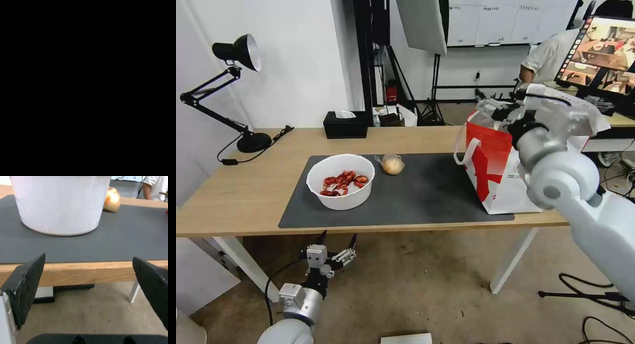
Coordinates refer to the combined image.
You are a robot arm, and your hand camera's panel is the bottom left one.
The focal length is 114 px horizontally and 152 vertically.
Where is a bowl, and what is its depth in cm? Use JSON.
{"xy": [61, 204], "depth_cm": 20.0}
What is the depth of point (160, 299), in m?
0.09
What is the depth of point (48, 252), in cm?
18.9
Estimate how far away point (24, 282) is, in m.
0.09
